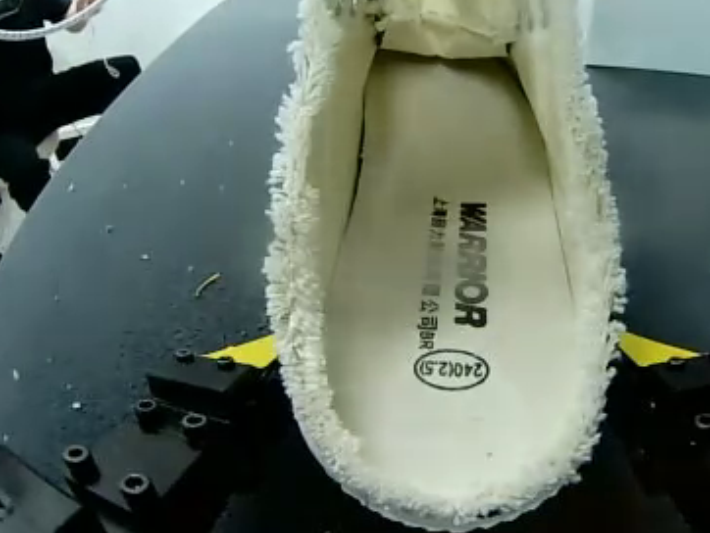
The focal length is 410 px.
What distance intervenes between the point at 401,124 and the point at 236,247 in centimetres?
8.1

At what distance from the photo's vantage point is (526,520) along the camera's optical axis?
3.51 inches

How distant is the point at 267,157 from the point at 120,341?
0.115 meters

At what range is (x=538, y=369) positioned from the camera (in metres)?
0.087

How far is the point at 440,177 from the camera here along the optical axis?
5.35 inches

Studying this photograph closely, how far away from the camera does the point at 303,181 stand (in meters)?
0.089

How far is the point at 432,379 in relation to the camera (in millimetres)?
91

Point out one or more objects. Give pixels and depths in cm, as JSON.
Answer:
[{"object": "flat cream insole", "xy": [456, 294], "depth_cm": 10.7}]

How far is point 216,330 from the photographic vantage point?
138mm

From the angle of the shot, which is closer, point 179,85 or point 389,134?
point 389,134

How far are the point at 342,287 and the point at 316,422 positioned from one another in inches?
1.87

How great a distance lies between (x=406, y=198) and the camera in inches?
5.19

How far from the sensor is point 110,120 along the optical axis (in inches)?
10.29

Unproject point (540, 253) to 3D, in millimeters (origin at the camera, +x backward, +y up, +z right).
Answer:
(-111, 3, 53)

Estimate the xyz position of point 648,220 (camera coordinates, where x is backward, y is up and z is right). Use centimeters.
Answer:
(-14.6, 1.6, 12.5)

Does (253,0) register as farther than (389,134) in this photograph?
Yes

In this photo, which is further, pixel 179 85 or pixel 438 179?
pixel 179 85

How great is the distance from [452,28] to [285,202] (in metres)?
0.109
